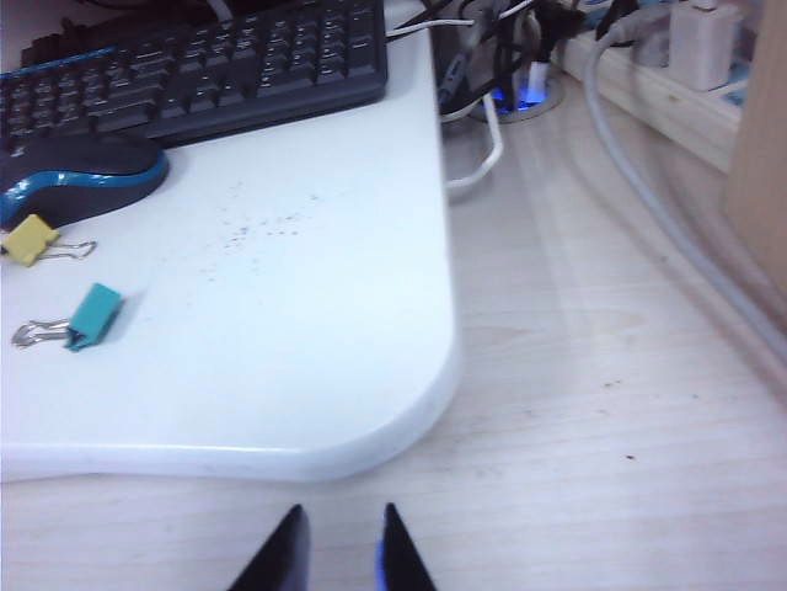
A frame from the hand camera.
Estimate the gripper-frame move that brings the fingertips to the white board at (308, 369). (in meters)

left by 0.026, down by 0.046, forward by 0.093

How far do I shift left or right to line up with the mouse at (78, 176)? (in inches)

left by 6.5

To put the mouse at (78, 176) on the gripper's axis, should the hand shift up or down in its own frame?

down

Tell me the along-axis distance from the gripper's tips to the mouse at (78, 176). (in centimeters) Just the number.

21.8

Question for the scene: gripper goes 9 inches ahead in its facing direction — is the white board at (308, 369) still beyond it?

nope

